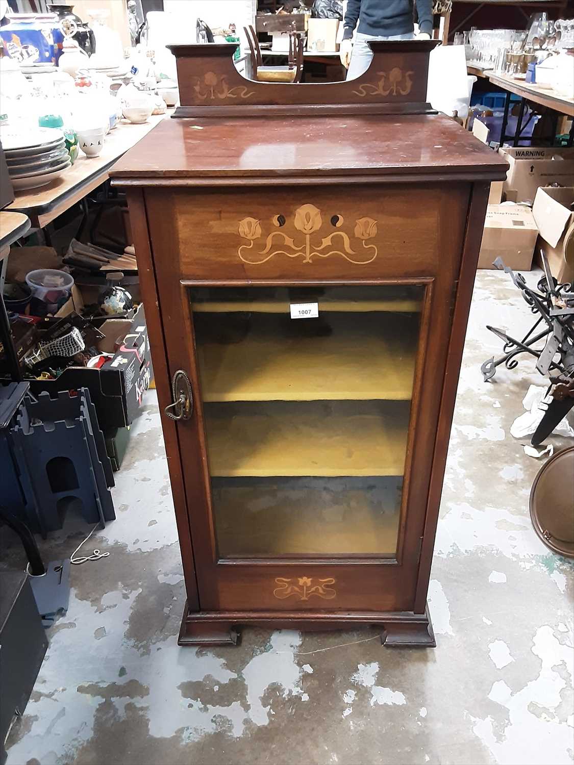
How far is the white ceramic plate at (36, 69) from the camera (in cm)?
207.4
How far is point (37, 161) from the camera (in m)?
1.275
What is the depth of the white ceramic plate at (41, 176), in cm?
130.6
